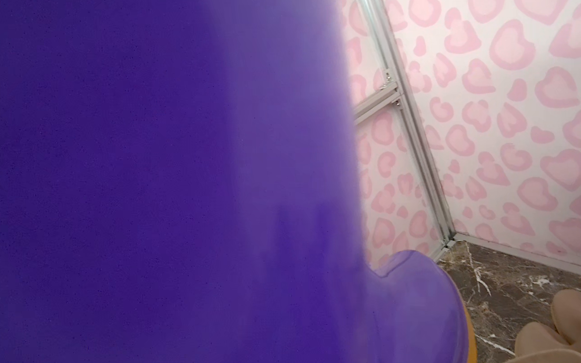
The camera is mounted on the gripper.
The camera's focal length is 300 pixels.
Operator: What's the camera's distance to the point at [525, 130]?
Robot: approx. 48.3 centimetres
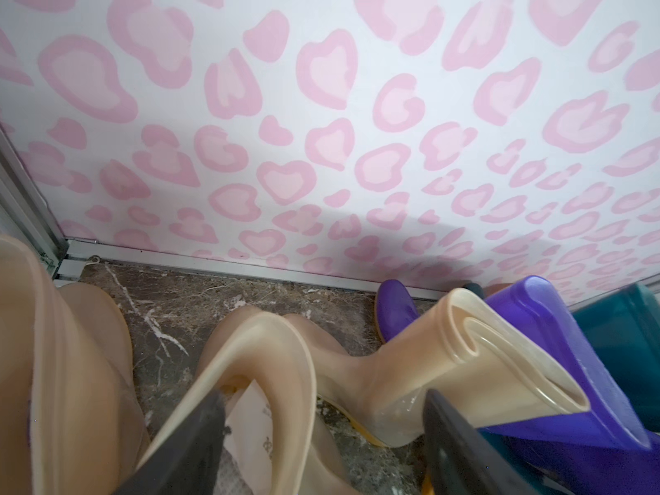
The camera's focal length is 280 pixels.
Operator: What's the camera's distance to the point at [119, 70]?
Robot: approx. 22.9 centimetres
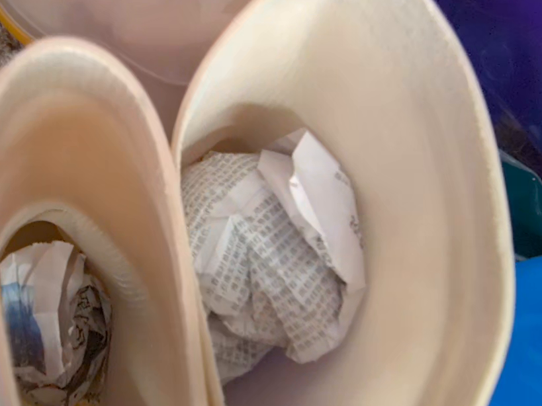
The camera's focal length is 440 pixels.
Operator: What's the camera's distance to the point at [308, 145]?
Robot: approx. 17.3 centimetres
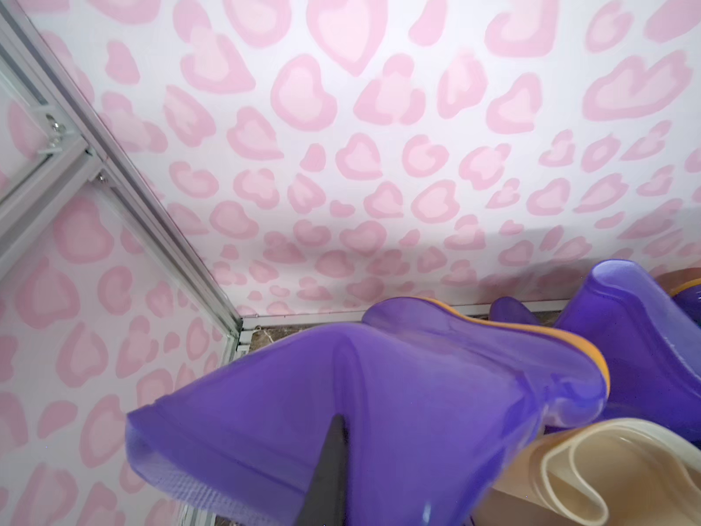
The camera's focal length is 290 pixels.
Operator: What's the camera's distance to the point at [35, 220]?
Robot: approx. 25.7 centimetres
